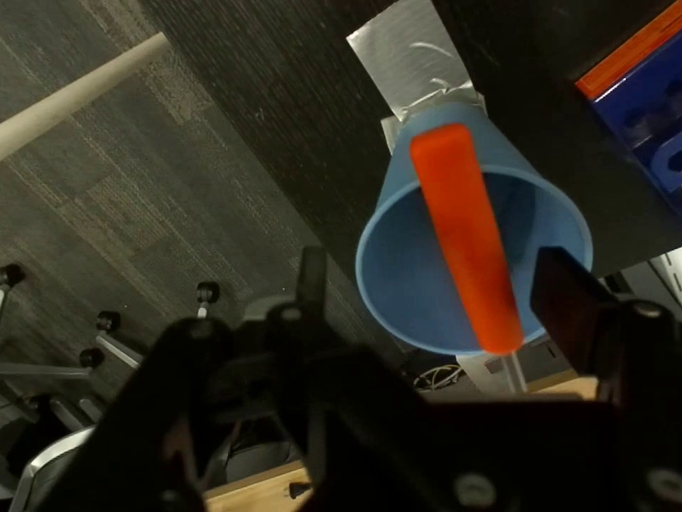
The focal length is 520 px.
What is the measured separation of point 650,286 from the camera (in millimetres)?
1110

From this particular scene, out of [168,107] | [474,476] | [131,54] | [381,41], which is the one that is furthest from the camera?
[168,107]

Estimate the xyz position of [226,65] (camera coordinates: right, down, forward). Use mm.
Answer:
(-63, -105, 289)

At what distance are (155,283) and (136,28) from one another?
0.702m

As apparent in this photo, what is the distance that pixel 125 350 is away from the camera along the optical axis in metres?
1.615

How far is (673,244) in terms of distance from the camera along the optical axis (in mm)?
317

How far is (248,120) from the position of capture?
30.7cm

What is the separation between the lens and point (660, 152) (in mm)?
229

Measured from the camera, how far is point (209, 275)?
150.6 centimetres

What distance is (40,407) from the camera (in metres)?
1.842

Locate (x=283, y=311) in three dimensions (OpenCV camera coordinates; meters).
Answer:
(-0.013, 0.013, 0.121)

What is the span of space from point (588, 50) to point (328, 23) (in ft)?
0.442

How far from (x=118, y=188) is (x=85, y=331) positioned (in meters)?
0.554

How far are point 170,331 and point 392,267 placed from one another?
0.126 metres

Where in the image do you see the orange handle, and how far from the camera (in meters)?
[469, 235], 0.165 meters

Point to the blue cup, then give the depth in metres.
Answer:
(408, 270), 0.232 metres

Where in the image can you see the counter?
[290, 107]

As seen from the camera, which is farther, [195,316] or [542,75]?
[195,316]

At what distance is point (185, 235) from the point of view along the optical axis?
4.729ft
